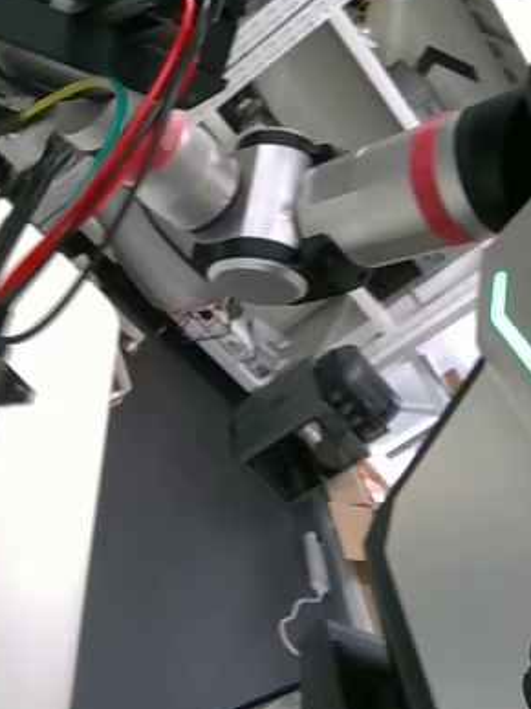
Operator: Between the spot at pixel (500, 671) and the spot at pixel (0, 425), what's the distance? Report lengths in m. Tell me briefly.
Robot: Approximately 0.580 metres.
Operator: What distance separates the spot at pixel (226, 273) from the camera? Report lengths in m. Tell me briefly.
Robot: 0.516 metres, roughly.
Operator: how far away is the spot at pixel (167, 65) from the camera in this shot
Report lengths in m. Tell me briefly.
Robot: 0.280 metres, roughly.
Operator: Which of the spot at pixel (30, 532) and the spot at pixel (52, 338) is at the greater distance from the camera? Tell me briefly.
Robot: It would be the spot at pixel (52, 338).
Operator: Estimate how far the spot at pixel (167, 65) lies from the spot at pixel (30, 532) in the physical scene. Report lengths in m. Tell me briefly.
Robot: ~0.505 metres
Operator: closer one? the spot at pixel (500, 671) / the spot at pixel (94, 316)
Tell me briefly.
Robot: Pretty sure it's the spot at pixel (500, 671).
